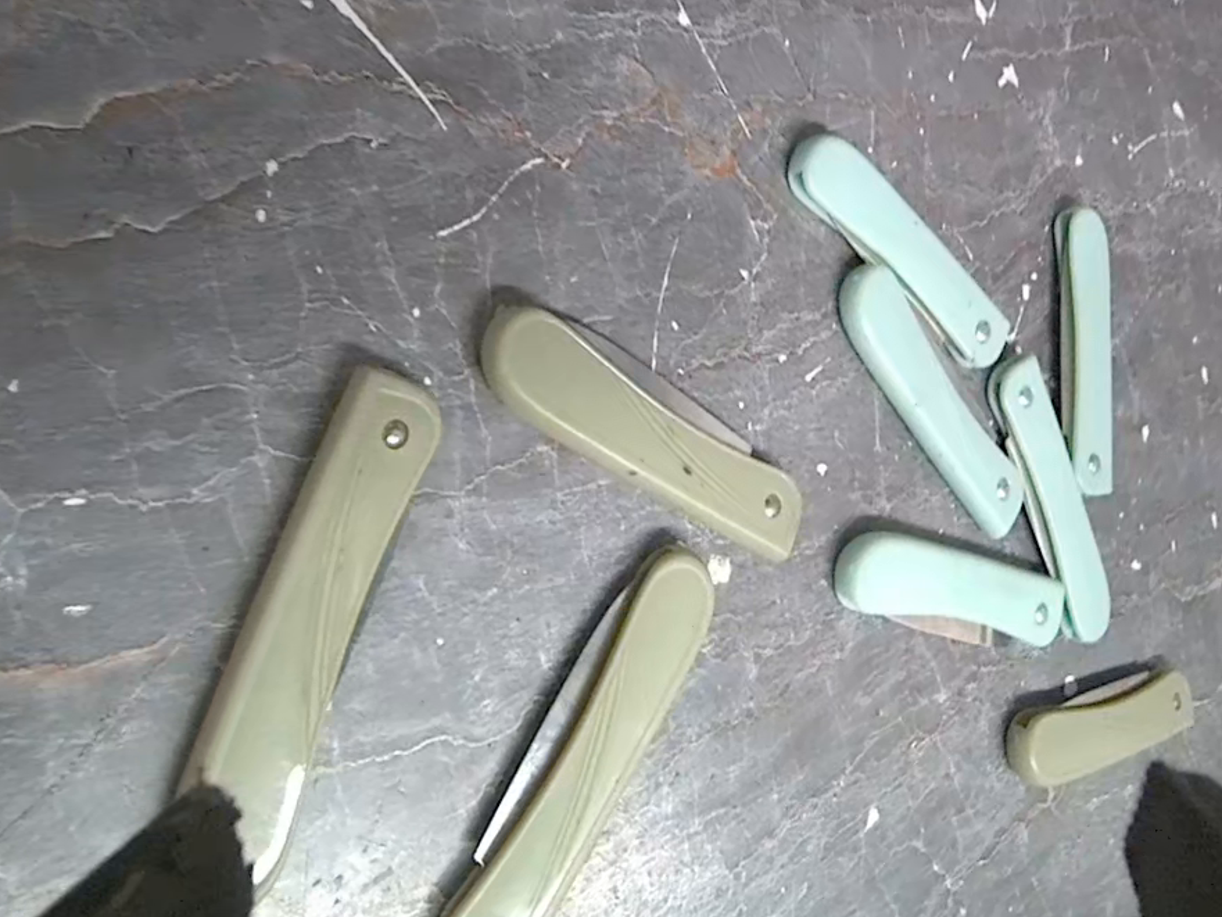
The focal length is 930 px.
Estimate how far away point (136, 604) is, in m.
0.178
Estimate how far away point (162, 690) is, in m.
0.179
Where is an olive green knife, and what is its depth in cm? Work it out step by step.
Location: (604, 722)
Opposite edges: (530, 746), (619, 794)
Size in the image = sqrt((619 - 530)^2 + (794 - 746)^2) = 101 px
Physical size ≈ 2.4 cm
Depth = focal length * physical size / size in the image = 930 * 2.4 / 101 = 22.1 cm
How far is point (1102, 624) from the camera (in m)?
0.327
